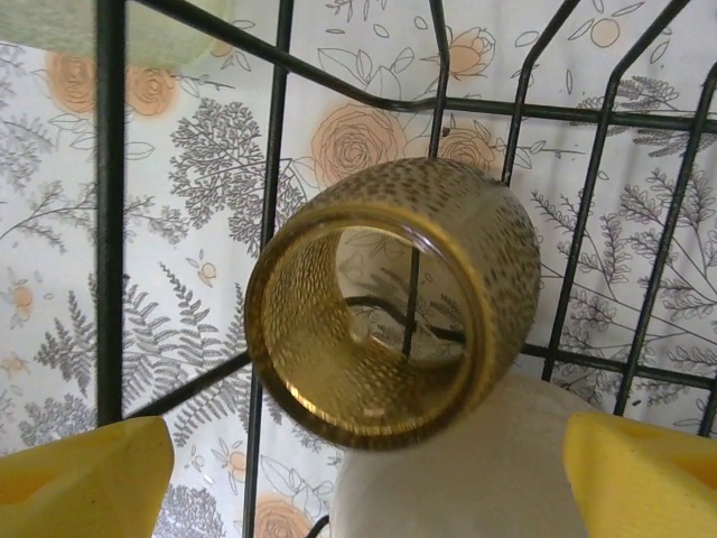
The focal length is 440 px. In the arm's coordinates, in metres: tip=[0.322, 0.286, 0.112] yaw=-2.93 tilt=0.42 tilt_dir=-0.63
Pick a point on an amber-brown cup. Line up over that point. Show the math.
Amber-brown cup: pixel (391, 318)
Going straight down, the gripper lands at: (367, 435)
Gap right in the picture ≈ -0.016 m (measured in the arm's xy plane; from this camera angle, the point appears right of the landing spot)
Gap up in the picture ≈ 0.002 m
Picture right, in the arm's axes = (cos(yaw), sin(yaw)) = (cos(-2.93), sin(-2.93)) = (-0.978, -0.210)
Picture up, in the arm's axes = (-sin(yaw), cos(yaw)) = (0.210, -0.978)
Move = gap right × picture right + gap up × picture up = -0.016 × (-0.978, -0.210) + 0.002 × (0.210, -0.978) = (0.016, 0.001) m
New position = tip + move = (0.322, 0.286) + (0.016, 0.001) = (0.338, 0.287) m
Length of the move = √(0.016² + 0.001²) = 0.016 m
Lined up already (within 0.02 m)? 0.016 < 0.02, so yes
